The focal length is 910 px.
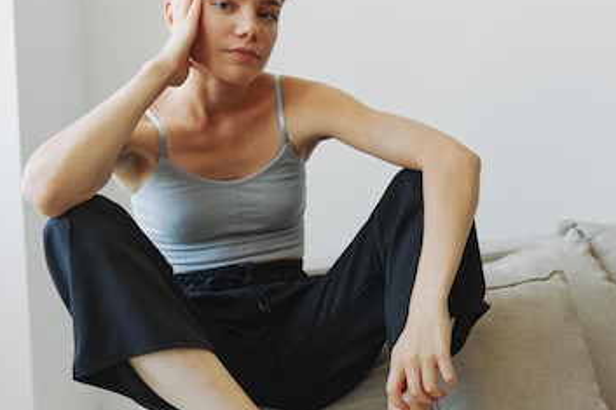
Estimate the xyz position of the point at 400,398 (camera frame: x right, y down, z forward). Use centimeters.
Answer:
(14, 30, 139)

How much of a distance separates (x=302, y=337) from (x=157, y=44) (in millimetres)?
1360

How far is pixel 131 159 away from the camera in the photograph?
1591 mm

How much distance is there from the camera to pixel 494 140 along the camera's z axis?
275cm

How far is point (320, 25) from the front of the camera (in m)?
2.69

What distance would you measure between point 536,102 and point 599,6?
34cm

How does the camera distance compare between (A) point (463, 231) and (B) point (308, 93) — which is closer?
(A) point (463, 231)

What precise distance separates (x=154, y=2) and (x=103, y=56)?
0.71 ft

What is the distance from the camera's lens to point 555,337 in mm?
1656

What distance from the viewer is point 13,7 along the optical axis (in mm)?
2312

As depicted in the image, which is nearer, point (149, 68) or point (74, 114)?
point (149, 68)

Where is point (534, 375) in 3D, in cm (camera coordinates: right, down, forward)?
(41, 31, 160)

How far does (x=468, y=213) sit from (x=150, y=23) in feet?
4.96

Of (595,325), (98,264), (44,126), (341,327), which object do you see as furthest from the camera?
(44,126)

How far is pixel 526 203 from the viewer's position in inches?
109

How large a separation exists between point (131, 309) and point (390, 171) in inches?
59.6

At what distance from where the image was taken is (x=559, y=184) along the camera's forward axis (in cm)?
276

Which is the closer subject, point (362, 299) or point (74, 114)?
point (362, 299)

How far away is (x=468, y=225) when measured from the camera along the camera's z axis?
1467 millimetres

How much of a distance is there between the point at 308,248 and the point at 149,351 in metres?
1.50

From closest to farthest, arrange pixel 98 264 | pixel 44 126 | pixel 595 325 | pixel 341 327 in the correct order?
1. pixel 98 264
2. pixel 341 327
3. pixel 595 325
4. pixel 44 126

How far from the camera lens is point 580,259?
6.77ft

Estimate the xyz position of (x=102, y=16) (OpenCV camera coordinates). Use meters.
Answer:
(-0.59, -0.54, 2.71)
